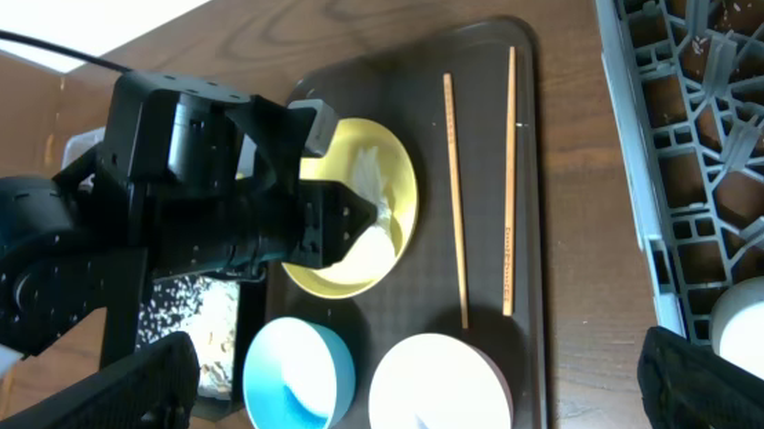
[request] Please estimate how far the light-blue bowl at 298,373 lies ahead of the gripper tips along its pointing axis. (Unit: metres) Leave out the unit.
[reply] 0.270
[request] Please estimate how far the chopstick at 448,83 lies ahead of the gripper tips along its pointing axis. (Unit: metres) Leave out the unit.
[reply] 0.371
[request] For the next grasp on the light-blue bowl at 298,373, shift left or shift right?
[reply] left
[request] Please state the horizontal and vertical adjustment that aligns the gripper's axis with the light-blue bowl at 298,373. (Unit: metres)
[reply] 0.115 to the left, then 0.274 down
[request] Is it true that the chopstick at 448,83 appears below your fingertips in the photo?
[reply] no
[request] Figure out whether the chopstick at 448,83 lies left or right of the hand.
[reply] right
